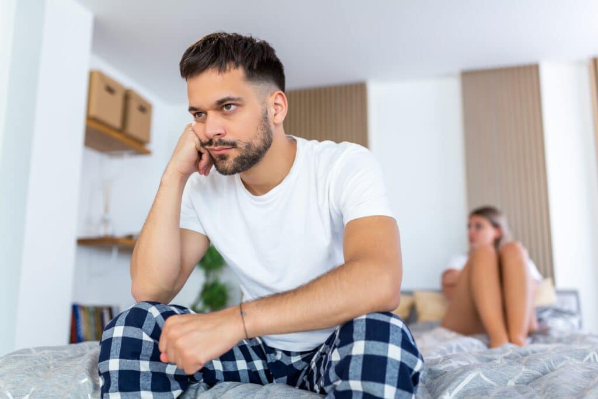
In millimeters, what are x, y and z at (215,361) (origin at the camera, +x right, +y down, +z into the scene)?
(-200, 385, 1335)

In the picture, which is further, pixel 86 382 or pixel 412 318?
pixel 412 318

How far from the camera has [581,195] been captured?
4.49 m

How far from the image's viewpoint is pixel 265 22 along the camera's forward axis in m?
3.93

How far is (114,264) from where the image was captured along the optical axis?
472 cm

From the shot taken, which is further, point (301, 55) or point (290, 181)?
point (301, 55)

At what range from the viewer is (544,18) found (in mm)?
3889

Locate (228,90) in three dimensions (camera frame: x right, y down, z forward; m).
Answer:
(-0.18, -0.28, 1.45)

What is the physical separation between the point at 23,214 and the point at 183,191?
6.19 feet

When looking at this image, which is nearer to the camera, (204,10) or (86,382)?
(86,382)

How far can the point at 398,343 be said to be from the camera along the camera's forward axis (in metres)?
1.01

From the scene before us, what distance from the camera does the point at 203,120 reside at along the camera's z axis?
151 centimetres

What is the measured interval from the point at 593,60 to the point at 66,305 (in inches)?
170

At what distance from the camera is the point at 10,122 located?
2.96 metres

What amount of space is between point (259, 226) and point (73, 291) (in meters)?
3.24

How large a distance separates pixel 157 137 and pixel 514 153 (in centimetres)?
327

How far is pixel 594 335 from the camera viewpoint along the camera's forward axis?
253cm

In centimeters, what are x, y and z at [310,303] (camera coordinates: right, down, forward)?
(2, 20, 107)

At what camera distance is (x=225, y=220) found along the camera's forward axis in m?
1.54

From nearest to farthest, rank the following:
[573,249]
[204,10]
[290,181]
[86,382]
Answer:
[86,382]
[290,181]
[204,10]
[573,249]

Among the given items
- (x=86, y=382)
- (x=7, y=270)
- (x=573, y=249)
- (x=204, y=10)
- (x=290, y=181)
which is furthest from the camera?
(x=573, y=249)

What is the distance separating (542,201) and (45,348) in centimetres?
399

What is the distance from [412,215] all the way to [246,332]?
3.88 m
